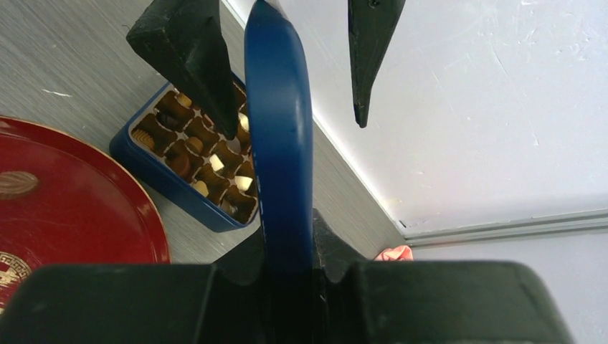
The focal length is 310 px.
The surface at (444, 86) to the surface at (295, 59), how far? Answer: Looks like 54.0 cm.
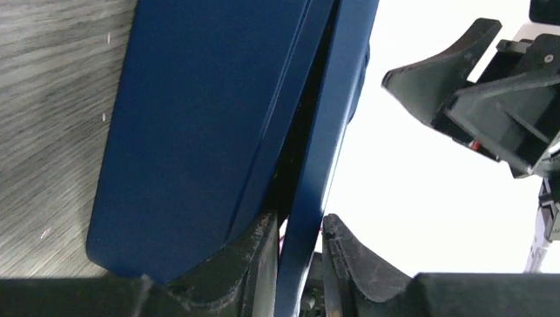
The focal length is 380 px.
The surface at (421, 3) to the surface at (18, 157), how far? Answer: Looks like 67.0 cm.
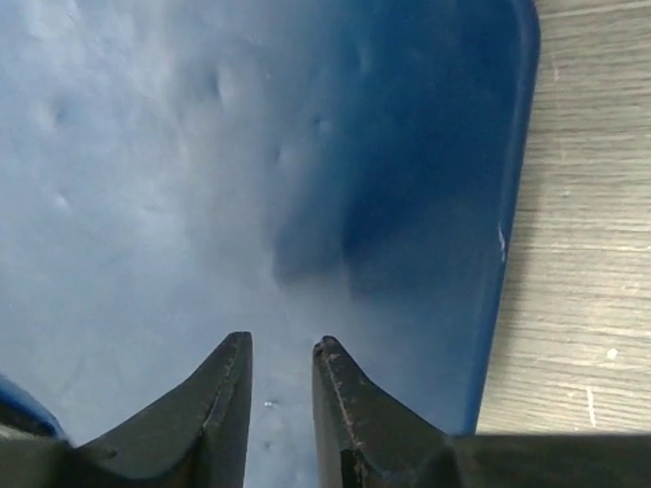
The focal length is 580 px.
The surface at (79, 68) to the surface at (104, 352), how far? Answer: Looks like 9.0 cm.
